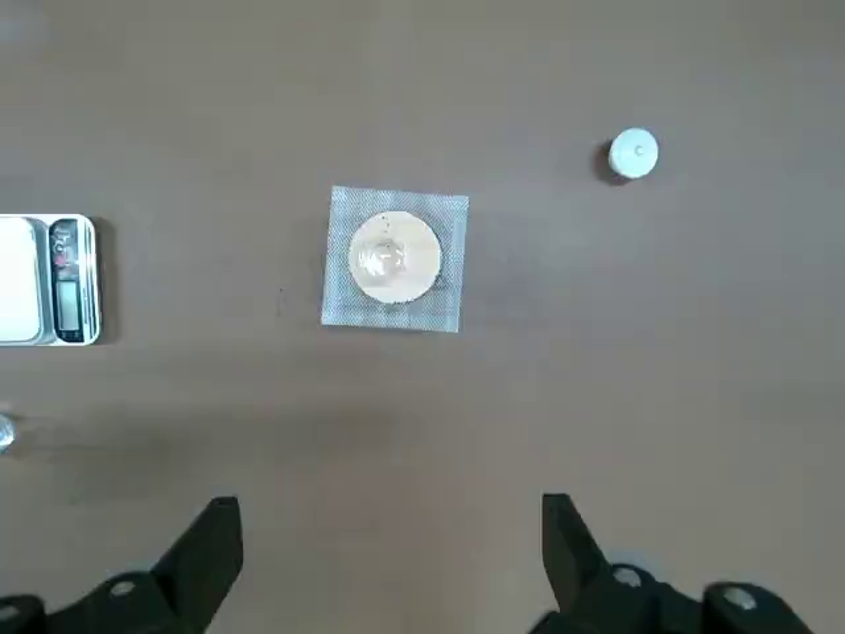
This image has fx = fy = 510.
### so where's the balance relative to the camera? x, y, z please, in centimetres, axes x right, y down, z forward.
(-42.2, -7.7, 56.9)

